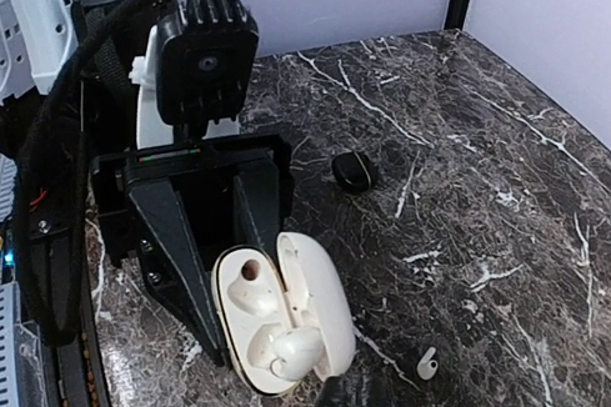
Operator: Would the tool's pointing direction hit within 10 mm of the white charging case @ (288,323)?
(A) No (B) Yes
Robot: (A)
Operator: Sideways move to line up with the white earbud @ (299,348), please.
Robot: left by 16 mm
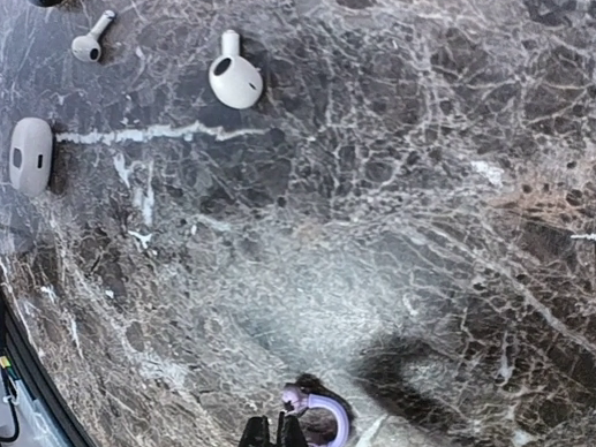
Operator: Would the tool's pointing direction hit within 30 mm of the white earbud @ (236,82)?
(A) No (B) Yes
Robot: (A)
